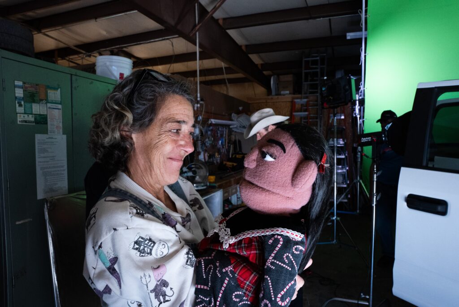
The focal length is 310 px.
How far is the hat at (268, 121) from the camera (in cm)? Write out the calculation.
Opposite edges: (245, 139), (280, 115)
Actual size ≈ 32.3 cm
Size in the image = sqrt((280 - 245)^2 + (139 - 115)^2) = 42 px
Distance = focal length * actual size / size in the image = 310 * 32.3 / 42 = 238.4 cm
